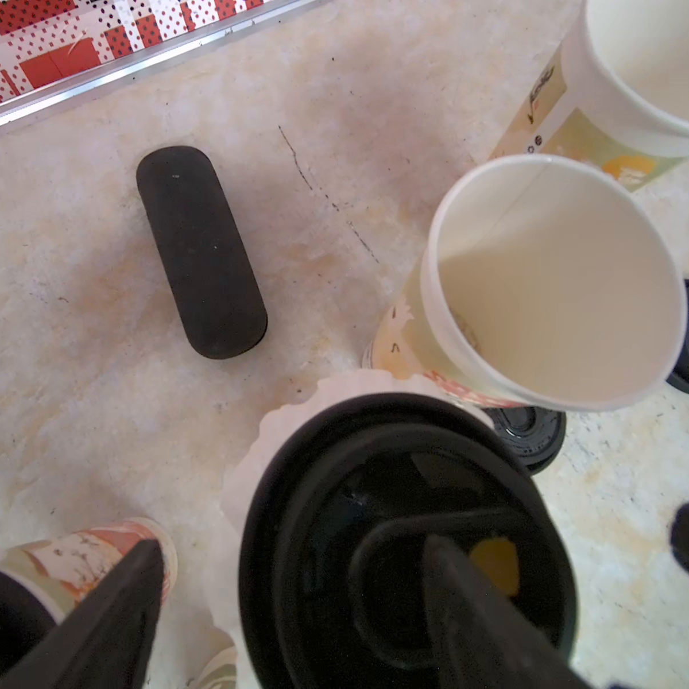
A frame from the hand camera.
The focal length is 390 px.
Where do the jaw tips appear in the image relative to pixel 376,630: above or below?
Above.
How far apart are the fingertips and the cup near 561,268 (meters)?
0.167 m.
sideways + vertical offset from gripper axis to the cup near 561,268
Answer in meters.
0.123 m right; 0.036 m up.
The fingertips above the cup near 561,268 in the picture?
No.
